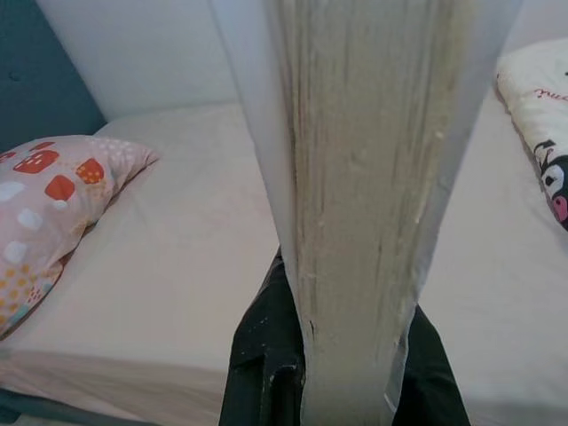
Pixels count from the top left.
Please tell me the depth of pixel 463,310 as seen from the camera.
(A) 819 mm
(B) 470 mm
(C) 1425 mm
(B)
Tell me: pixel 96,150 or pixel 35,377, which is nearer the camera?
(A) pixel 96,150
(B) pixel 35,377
(B)
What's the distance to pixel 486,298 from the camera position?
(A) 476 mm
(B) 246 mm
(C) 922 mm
(A)
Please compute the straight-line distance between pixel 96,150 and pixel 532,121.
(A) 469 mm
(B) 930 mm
(B)
